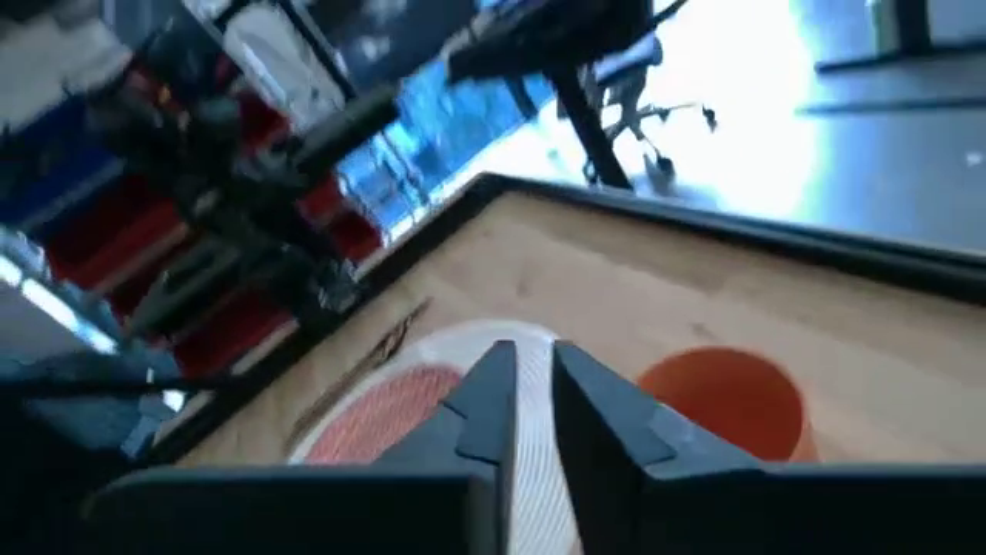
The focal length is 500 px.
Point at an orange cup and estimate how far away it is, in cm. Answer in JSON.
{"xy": [720, 384], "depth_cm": 23.4}
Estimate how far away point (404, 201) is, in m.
3.422
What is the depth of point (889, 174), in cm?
147.7
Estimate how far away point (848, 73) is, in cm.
203.5
